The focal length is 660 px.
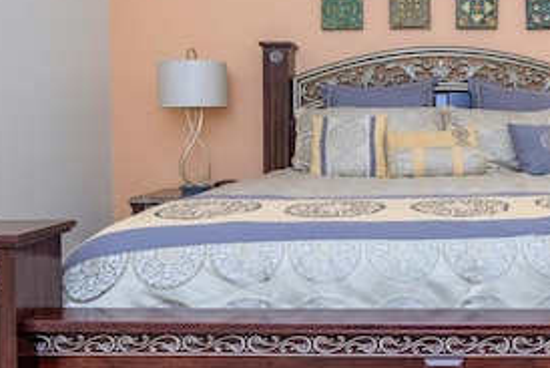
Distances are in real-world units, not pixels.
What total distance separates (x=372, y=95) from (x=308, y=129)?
461mm

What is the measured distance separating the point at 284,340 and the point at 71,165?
2854 millimetres

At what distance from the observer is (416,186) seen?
2.54 metres

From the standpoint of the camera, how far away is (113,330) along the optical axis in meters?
1.63

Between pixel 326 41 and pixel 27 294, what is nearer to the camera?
pixel 27 294

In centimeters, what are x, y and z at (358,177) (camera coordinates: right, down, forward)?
(39, -3, 306)

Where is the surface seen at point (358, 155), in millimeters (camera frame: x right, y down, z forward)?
(406, -136, 3157)

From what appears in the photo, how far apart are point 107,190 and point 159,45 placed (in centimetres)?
97

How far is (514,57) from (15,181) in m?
2.79

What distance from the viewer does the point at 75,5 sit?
4.12 meters

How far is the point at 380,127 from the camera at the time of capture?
10.5ft

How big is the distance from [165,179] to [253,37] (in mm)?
1083

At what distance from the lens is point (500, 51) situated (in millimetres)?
3848

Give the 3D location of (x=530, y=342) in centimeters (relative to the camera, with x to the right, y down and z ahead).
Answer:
(56, 35, 140)

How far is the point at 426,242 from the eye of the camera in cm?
160

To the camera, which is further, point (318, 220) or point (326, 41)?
point (326, 41)

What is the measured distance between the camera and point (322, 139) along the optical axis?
129 inches

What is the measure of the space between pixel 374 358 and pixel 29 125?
277 centimetres

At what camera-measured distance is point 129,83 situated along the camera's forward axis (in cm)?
451

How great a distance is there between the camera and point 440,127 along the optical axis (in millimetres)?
3270

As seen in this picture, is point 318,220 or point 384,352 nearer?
point 384,352

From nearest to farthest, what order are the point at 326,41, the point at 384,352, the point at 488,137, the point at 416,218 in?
the point at 384,352
the point at 416,218
the point at 488,137
the point at 326,41

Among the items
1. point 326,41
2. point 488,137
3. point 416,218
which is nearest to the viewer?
point 416,218
